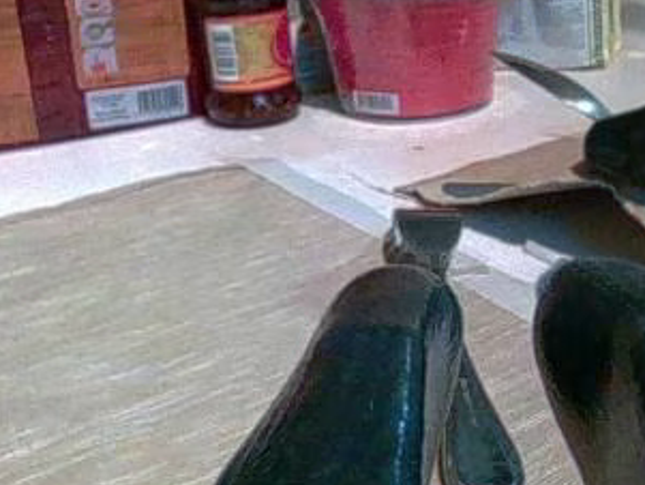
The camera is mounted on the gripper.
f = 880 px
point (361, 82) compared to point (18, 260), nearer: point (18, 260)
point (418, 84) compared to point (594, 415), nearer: point (594, 415)
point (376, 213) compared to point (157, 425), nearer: point (157, 425)
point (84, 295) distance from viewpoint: 13.7in
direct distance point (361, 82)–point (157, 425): 12.2in
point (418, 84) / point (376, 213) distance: 5.7in
